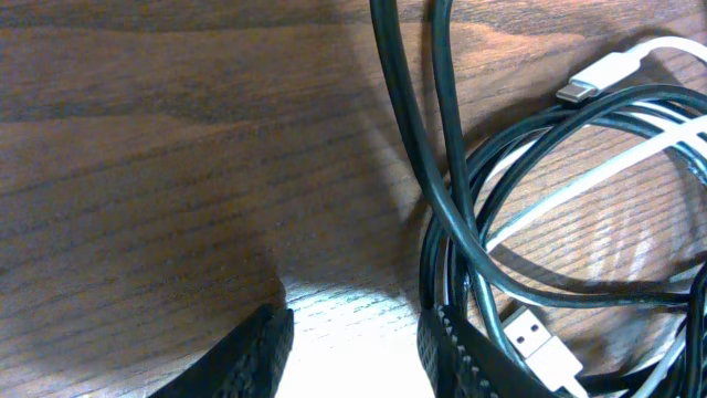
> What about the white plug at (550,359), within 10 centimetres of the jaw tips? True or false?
True
